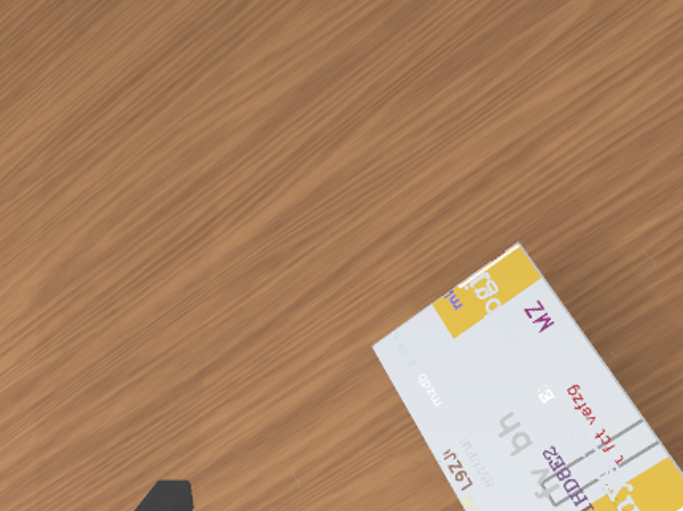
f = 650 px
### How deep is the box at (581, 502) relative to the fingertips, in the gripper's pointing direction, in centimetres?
Roughly 7.5cm ahead of the tips.

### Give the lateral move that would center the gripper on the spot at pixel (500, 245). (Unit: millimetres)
Maybe 30mm right.

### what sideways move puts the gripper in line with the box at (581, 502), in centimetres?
Close to 5.0cm right.

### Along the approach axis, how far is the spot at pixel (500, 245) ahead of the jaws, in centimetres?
Estimated 18.3cm.

